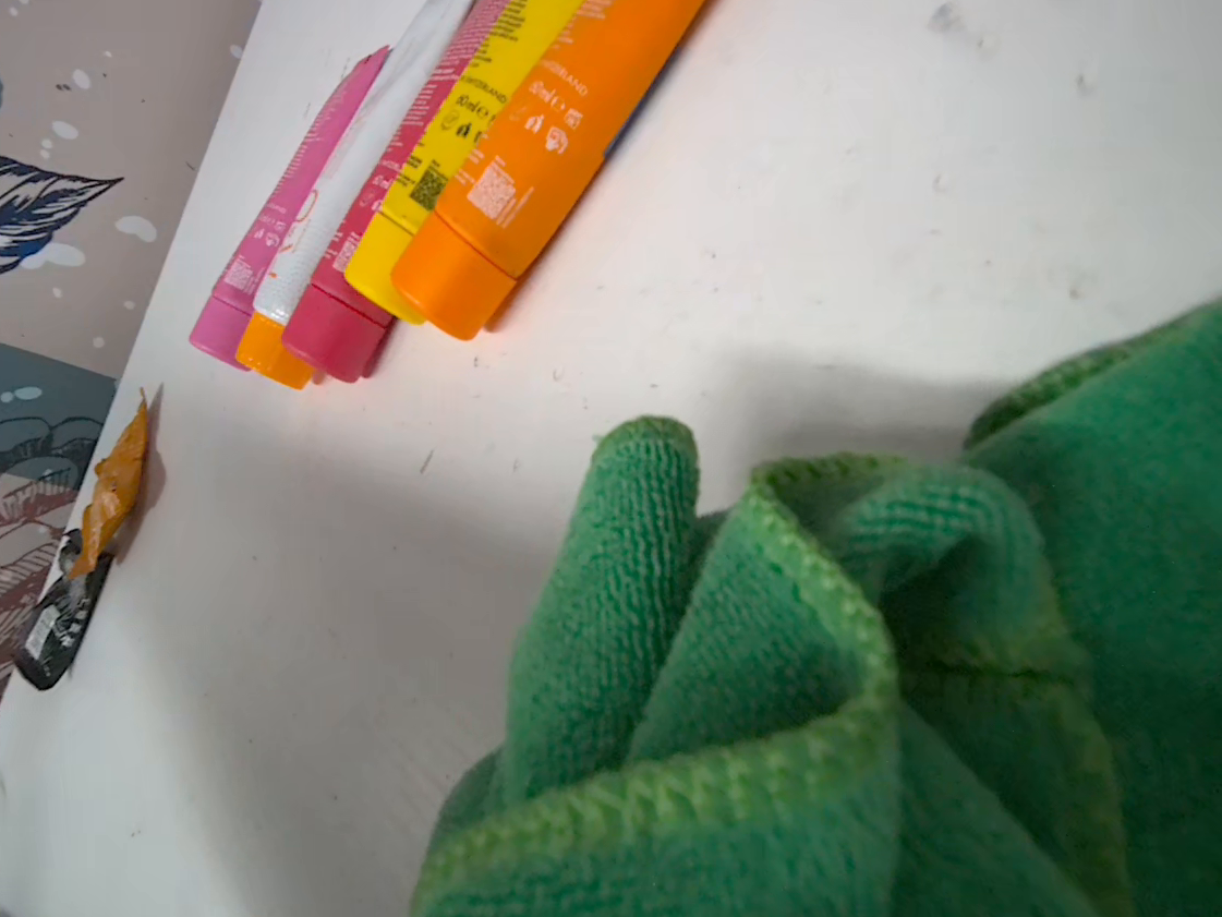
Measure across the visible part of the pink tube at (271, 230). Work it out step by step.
Physical span ≈ 11.3 cm
Edges: (214, 356), (339, 83)
Span in the image = sqrt((339 - 214)^2 + (356 - 83)^2) = 300 px
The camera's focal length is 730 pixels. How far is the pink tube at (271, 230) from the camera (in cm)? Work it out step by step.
Depth = focal length * physical span / span in the image = 730 * 11.3 / 300 = 27.5 cm
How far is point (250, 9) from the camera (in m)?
0.610
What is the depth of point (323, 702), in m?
0.201
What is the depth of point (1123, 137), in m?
0.092
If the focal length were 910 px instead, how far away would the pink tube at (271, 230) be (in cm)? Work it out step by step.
Depth = focal length * physical span / span in the image = 910 * 11.3 / 300 = 34.3 cm
